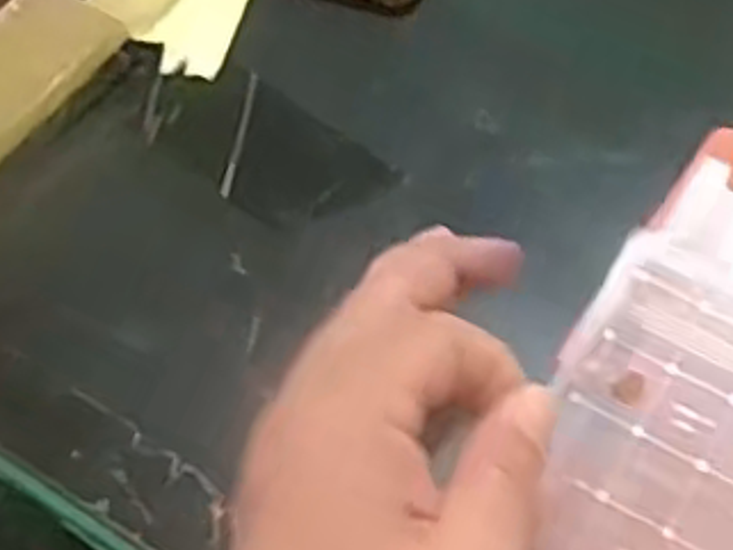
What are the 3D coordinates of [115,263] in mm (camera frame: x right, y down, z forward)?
(-82, -5, 437)

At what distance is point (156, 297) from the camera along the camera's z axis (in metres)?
0.43

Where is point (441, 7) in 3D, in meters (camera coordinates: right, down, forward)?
(0.029, -0.101, 0.475)

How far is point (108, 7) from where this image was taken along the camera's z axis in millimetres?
496

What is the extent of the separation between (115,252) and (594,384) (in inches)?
7.12

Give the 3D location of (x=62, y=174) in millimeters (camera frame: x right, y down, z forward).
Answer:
(-106, -36, 463)

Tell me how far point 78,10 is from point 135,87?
3.9 centimetres

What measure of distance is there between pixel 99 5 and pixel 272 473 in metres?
0.26

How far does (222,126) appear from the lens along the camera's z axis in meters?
0.47

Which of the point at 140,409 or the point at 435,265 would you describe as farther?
the point at 140,409

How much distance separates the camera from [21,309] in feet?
1.43

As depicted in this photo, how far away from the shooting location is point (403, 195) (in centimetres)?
43.2

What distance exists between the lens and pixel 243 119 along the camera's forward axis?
1.532 ft

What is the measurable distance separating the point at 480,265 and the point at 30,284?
0.539ft

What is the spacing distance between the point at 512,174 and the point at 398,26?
8.5 cm

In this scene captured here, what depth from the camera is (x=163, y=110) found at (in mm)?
473

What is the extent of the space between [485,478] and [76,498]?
5.57 inches

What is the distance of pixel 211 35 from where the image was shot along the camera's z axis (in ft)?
1.59

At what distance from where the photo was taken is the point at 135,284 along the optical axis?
43.1 centimetres
